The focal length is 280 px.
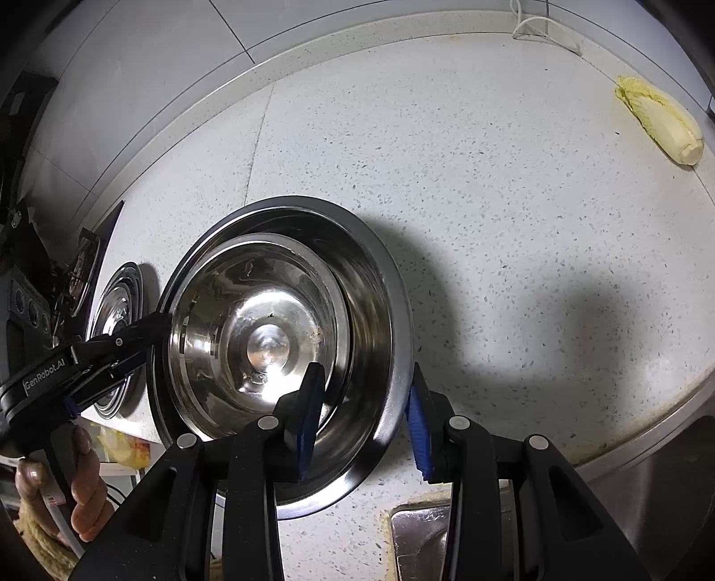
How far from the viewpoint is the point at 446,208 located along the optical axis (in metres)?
0.18

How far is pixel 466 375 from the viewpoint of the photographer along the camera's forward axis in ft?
0.47

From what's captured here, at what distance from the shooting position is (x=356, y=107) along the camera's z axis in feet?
0.86

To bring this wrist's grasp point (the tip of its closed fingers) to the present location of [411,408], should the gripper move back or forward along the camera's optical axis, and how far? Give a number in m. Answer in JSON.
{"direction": "back", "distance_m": 0.031}

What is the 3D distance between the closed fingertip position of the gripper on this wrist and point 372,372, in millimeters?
9

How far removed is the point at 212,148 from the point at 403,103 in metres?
0.30

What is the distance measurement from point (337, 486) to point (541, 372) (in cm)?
12.3

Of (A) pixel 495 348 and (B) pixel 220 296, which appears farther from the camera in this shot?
(B) pixel 220 296

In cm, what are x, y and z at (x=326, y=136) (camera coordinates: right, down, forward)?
(-3.4, -17.9, 25.9)

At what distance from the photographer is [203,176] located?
0.32 m

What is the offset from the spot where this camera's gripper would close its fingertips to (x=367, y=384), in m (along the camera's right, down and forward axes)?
(0.003, 0.005, 0.005)

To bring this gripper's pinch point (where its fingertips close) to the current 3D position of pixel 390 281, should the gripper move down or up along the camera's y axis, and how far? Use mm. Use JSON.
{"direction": "up", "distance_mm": 45}

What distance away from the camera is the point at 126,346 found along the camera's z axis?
0.11m

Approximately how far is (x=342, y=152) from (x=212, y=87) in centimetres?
38.4

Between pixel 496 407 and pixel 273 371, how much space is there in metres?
0.14

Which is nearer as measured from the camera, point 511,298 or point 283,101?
point 511,298

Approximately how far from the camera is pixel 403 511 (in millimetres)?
113

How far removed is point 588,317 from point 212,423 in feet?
0.81

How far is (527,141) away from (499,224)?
0.392 feet

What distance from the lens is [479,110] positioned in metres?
0.21

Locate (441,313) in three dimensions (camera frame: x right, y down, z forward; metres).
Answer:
(0.049, 0.007, 0.157)

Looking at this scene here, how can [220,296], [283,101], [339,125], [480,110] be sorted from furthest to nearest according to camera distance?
1. [283,101]
2. [339,125]
3. [480,110]
4. [220,296]

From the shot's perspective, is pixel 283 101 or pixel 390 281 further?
pixel 283 101

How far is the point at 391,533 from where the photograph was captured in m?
0.11

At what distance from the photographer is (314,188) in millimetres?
238

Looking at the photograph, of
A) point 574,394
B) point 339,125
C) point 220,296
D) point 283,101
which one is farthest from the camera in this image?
point 283,101

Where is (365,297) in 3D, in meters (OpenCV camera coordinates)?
(0.004, -0.002, 0.146)
